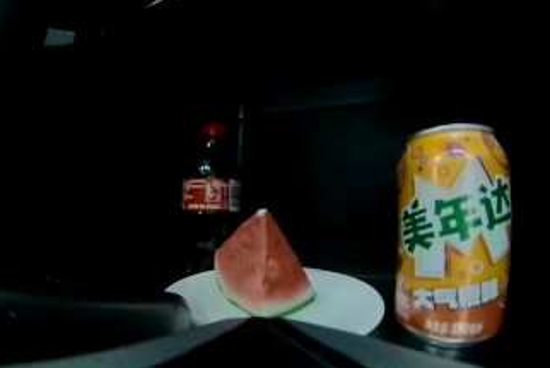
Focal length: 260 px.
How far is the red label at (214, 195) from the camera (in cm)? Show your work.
True size ≈ 5.1 cm
Endpoints: (183, 195), (238, 195)
Size in pixels = 238 - 183 = 55 px
Distance = focal length * true size / size in pixels = 260 * 5.1 / 55 = 24.1 cm
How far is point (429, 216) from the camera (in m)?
0.114
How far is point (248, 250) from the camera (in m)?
0.157
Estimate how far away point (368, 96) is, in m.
0.294
